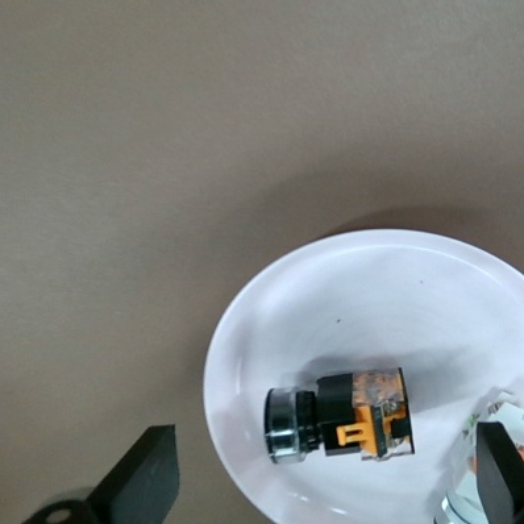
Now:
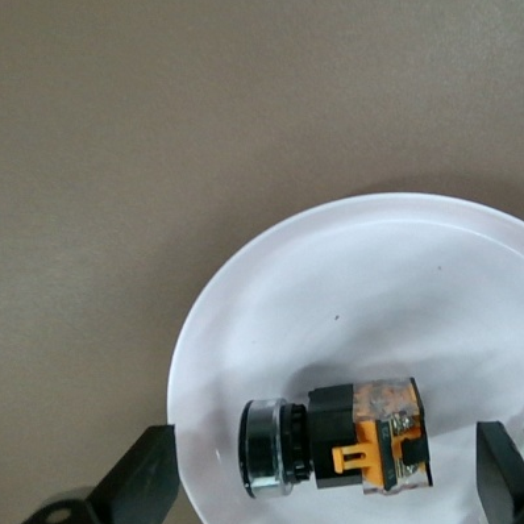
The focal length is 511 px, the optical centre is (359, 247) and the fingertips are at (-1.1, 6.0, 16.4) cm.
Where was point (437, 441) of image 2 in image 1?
[419, 417]
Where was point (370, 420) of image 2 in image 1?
[365, 405]
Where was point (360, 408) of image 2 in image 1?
[358, 395]
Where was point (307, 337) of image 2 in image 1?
[315, 336]
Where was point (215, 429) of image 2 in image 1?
[242, 408]
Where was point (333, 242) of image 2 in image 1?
[336, 263]
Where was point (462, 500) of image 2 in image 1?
[440, 462]
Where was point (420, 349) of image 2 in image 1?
[406, 344]
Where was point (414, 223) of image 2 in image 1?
[402, 248]
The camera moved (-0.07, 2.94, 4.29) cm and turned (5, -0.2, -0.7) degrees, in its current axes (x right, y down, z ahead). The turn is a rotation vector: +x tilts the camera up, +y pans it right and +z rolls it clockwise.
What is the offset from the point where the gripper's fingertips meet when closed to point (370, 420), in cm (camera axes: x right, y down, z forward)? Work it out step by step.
Match in image 1: (365, 405)
Lens distortion: small
Corrected for the turn = (365, 405) rotated by (-5, 0.2, 0.7) degrees = (365, 455)
Parallax in y = 455 - 420 = 35 px
Pixels from centre = 455 - 247 = 208 px
Depth = (focal length * move down - pixels from centre * move ahead) / parallax = (511 * 2.94 - 208 * 4.29) / 35 = (1502.34 - 892.32) / 35 = 610.02 / 35 = 17.4 cm
Right of the camera = (x - centre x) * depth / focal length = (370 - 359) * 17.4 / 511 = 0.4 cm
Down from the camera = (y - centre y) * depth / focal length = (420 - 247) * 17.4 / 511 = 5.9 cm
From the fingertips = (right, down, depth) - fingertips = (0.4, 5.9, 17.4) - (-1.1, 6.0, 16.4) = (1.5, -0.1, 1.0) cm
Between the fingers? maybe
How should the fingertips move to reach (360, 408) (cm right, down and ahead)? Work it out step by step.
Match in image 1: (358, 395)
Lens distortion: small
Corrected for the turn = (358, 395) rotated by (-5, 0.2, 0.7) degrees = (358, 445)
Parallax in y = 445 - 408 = 37 px
Pixels from centre = 445 - 247 = 198 px
Depth = (focal length * move down - pixels from centre * move ahead) / parallax = (511 * 2.94 - 198 * 4.29) / 37 = (1502.34 - 849.42) / 37 = 652.92 / 37 = 17.6 cm
Right of the camera = (x - centre x) * depth / focal length = (360 - 359) * 17.6 / 511 = 0.0 cm
Down from the camera = (y - centre y) * depth / focal length = (408 - 247) * 17.6 / 511 = 5.5 cm
From the fingertips = (right, down, depth) - fingertips = (0.0, 5.5, 17.6) - (-1.1, 6.0, 16.4) = (1.1, -0.5, 1.2) cm
Between the fingers? maybe
